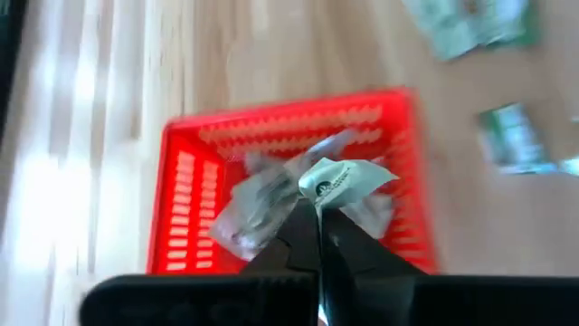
What's the distance from my viewpoint to the small red basket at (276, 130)? Reply in plain English.
Answer:
186 millimetres.
Tell me the sideways offset of the small red basket relative to the end effector. Reply in plain English.
Answer:
I'd say 20 millimetres left.
